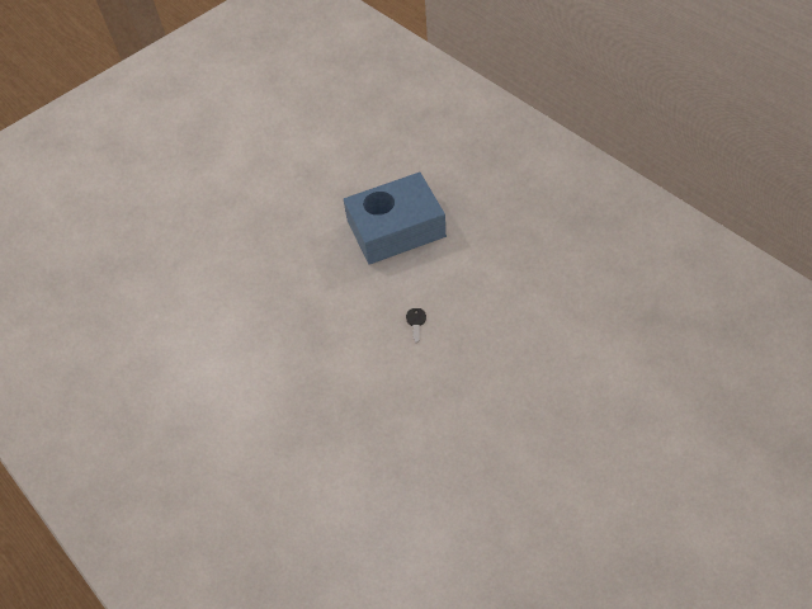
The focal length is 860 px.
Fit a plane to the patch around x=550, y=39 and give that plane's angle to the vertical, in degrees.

0

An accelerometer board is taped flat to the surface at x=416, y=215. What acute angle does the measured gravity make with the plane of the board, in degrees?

89

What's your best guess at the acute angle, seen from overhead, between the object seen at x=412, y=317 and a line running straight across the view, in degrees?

89

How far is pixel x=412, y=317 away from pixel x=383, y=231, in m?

0.099

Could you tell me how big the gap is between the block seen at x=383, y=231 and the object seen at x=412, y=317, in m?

0.075

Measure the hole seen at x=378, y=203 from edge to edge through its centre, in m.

0.035

